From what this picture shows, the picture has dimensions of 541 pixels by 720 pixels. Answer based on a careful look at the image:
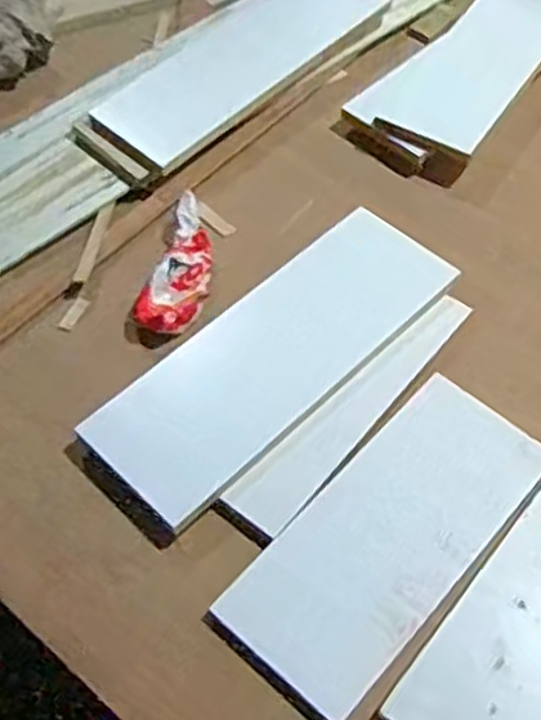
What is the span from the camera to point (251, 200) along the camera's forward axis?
1146 mm

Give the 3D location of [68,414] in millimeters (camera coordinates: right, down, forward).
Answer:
(-226, 61, 977)

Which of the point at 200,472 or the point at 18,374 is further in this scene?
the point at 18,374

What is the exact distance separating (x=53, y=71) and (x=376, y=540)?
87.6 centimetres

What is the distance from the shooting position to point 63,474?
936 mm

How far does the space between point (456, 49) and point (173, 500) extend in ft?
2.619

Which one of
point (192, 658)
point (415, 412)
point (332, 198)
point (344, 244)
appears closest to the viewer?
point (192, 658)

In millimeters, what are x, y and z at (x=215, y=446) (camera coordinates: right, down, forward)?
(-57, 91, 911)

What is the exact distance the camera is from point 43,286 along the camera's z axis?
107.4 cm

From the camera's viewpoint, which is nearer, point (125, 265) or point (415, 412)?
point (415, 412)

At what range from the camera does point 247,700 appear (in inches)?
31.86

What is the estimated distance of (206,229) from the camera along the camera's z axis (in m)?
1.103

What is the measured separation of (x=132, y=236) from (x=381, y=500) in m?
0.475

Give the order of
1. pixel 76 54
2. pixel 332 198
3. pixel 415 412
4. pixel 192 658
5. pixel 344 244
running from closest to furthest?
pixel 192 658 < pixel 415 412 < pixel 344 244 < pixel 332 198 < pixel 76 54

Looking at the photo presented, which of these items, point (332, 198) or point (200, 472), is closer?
point (200, 472)

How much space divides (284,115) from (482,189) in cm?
30.0

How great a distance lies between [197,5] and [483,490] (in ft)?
2.955

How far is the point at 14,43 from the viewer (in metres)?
1.240

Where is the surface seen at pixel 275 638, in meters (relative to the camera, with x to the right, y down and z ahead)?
(0.005, 0.265, 0.824)

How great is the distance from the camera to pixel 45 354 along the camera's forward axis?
101.8 cm

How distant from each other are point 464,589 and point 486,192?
57.8cm

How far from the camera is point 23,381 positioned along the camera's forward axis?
998mm

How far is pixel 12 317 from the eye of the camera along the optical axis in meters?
1.049
